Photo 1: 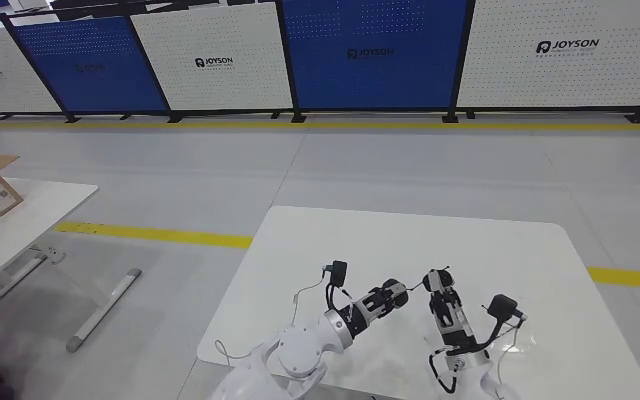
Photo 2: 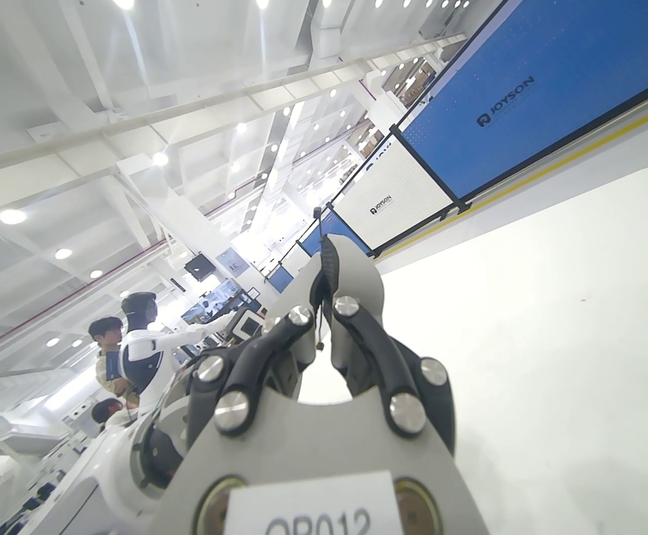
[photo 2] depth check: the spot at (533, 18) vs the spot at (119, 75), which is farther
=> the spot at (119, 75)
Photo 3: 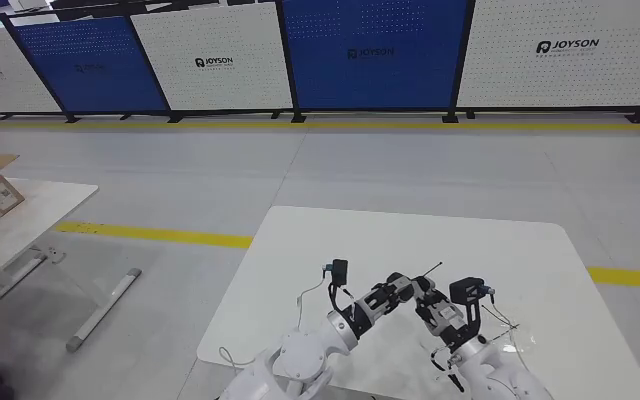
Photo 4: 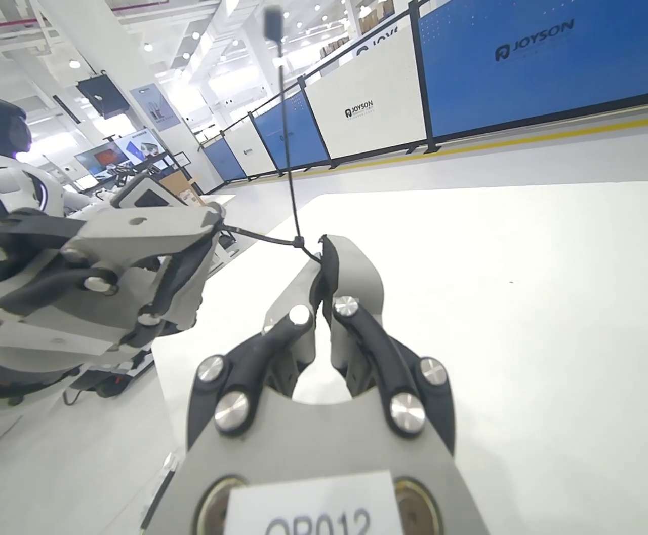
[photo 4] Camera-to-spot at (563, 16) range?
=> 1.34m
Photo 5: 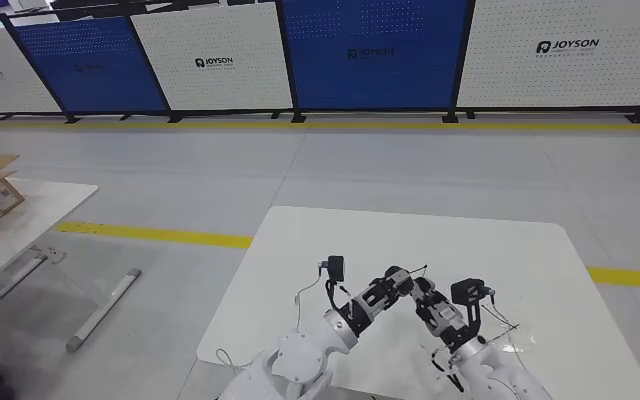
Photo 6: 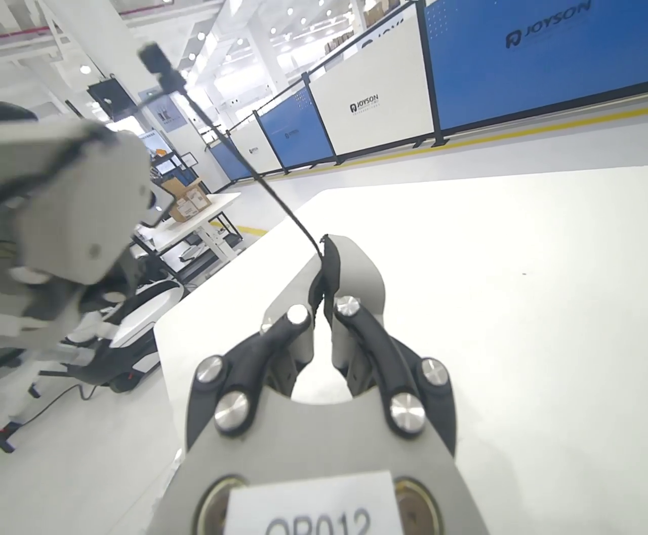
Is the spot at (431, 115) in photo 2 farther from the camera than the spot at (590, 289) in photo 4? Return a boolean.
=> true
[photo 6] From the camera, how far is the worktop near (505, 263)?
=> 0.26m
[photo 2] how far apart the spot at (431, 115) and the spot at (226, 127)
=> 5.52m
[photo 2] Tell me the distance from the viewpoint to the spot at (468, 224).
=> 1.98m
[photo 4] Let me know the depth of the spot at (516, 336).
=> 0.22m
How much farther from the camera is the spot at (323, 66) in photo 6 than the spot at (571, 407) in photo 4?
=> 2.35m
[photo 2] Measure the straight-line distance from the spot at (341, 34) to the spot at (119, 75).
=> 6.14m
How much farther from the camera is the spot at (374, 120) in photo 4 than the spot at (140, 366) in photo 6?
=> 0.99m
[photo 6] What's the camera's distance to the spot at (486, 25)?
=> 1.58m
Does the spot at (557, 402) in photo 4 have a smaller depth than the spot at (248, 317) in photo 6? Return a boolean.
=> true
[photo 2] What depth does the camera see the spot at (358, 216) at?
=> 3.22m
